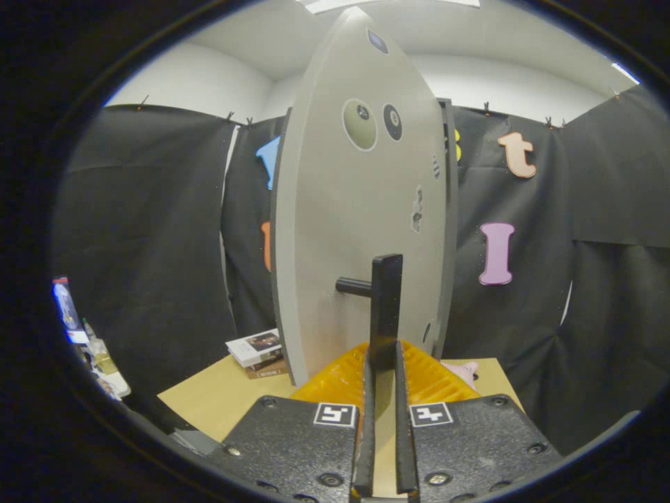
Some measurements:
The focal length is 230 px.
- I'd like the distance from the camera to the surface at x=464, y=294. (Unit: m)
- Roughly 0.834 m.
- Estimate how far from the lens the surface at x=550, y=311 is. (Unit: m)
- Close to 0.647 m.
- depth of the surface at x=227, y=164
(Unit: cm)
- It's about 117.9 cm away.
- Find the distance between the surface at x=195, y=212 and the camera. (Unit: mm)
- 1014 mm or so.
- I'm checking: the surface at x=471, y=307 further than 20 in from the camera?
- Yes.
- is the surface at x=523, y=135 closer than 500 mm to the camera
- No.
